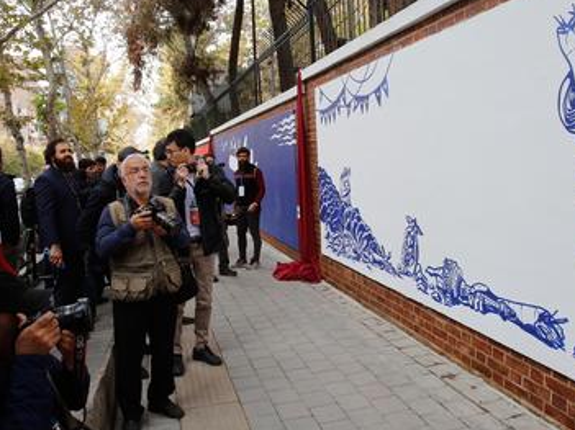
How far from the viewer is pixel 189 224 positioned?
4.67m

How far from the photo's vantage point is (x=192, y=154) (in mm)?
4869

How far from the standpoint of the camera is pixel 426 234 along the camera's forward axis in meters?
4.52

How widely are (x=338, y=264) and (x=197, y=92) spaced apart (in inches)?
585

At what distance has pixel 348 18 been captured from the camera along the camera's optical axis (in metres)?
6.50

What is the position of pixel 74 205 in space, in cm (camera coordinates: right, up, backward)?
(-199, 9, -514)

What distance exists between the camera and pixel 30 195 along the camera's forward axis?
661 centimetres

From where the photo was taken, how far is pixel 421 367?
4299 millimetres

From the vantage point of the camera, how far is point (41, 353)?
1774mm

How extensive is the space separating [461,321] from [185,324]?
9.77 ft

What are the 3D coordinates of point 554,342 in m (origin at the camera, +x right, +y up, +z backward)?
(1.52, -0.72, -3.16)

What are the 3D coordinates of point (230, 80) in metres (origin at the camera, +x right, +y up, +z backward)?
(-1.72, 4.02, -16.42)

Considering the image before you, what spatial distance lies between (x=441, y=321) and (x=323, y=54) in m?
4.42

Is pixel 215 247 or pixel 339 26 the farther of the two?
pixel 339 26

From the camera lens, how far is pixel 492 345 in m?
3.78

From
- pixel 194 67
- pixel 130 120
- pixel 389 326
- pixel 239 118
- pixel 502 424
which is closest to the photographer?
pixel 502 424

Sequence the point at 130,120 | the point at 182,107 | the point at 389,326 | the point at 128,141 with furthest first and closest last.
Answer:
the point at 128,141
the point at 130,120
the point at 182,107
the point at 389,326

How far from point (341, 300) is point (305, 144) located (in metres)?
2.31

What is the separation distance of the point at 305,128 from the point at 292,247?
7.01 feet

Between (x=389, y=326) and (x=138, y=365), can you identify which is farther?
(x=389, y=326)

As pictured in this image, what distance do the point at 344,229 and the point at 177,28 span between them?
997 cm

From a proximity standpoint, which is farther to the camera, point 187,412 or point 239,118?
point 239,118

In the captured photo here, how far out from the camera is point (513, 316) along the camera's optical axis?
137 inches
